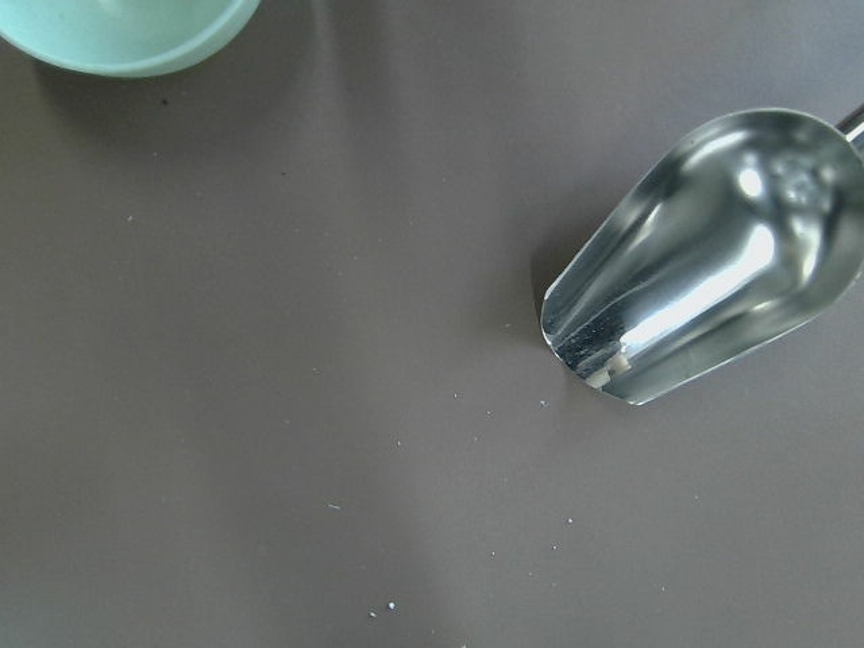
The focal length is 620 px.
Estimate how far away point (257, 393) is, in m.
0.311
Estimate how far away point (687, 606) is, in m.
0.322
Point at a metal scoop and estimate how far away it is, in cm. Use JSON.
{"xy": [733, 243], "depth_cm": 27.5}
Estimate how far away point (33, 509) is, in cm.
31.8
